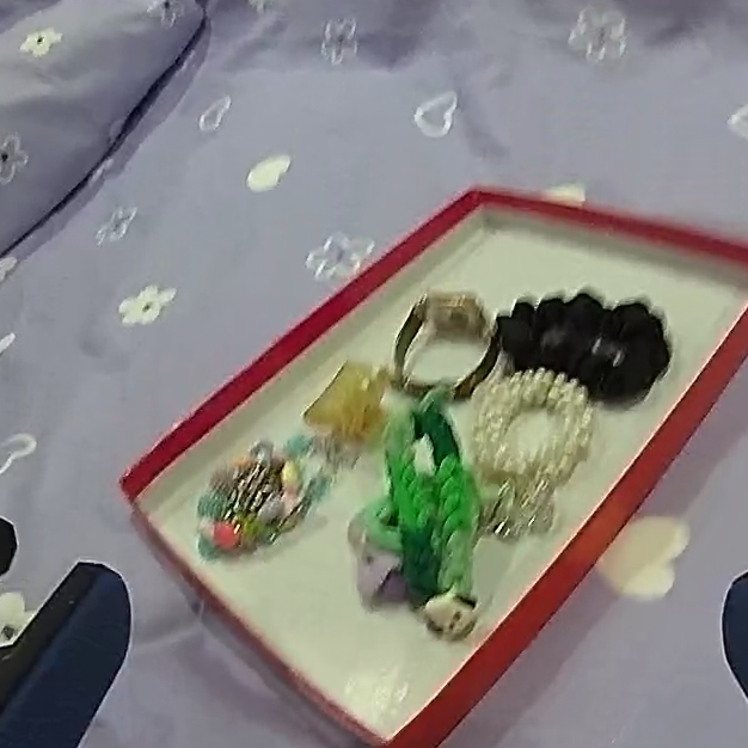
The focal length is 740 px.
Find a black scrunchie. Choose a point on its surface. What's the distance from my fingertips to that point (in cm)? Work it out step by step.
Where the fingertips would meet: pixel (427, 564), depth: about 12.9 cm
Black scrunchie: pixel (614, 353), depth: about 33.3 cm
Forward = object depth - fingertip depth = 33.3 - 12.9 = 20.4 cm
Right of the fingertips: about 8.8 cm
Down from the fingertips: about -4.0 cm
Straight-line distance = sqrt(forward^2 + right^2 + down^2) = sqrt(20.4^2 + 8.8^2 + (-4.0)^2) = 22.6 cm
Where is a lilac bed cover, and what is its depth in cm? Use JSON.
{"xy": [83, 50], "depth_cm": 64.8}
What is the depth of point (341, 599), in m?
0.292
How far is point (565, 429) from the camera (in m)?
0.313
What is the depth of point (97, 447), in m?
0.400
